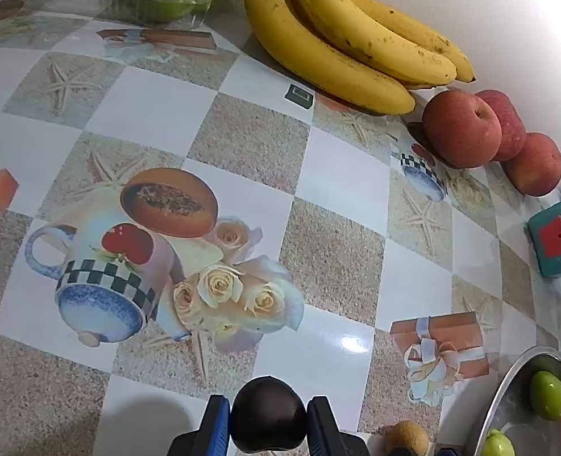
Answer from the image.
Pixel <170, 108> has a depth from the camera of 204mm.
Given pixel <185, 448> and pixel <468, 347>, the farther one from the lens is pixel <468, 347>.
The z-distance from the camera to pixel <163, 137> is 194mm.
By my estimate, pixel <314, 370> is 169mm from the camera.
The scene depth at pixel <217, 298> is 166mm.
